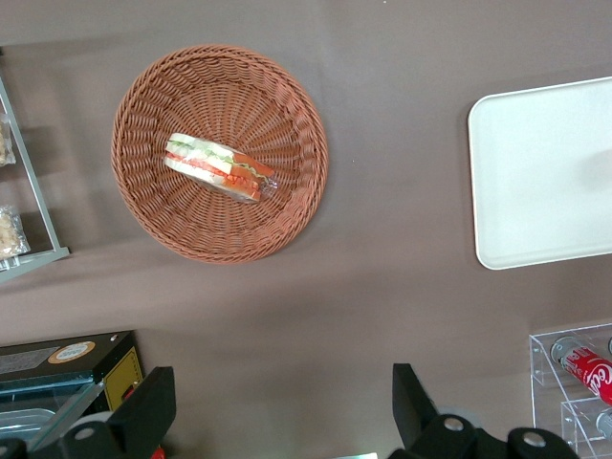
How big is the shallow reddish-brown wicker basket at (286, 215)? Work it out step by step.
Actual size ≈ 29.7 cm
Edges: (219, 45), (219, 263)
Size in the image = 263 - 45 = 218 px
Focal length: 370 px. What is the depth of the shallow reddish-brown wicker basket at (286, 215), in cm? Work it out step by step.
Depth = focal length · actual size / size in the image = 370 · 29.7 / 218 = 50.4 cm
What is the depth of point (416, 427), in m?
0.12
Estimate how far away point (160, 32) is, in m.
0.52
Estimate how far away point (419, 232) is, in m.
0.58
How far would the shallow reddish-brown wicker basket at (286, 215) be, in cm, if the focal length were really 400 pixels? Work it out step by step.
Depth = focal length · actual size / size in the image = 400 · 29.7 / 218 = 54.5 cm
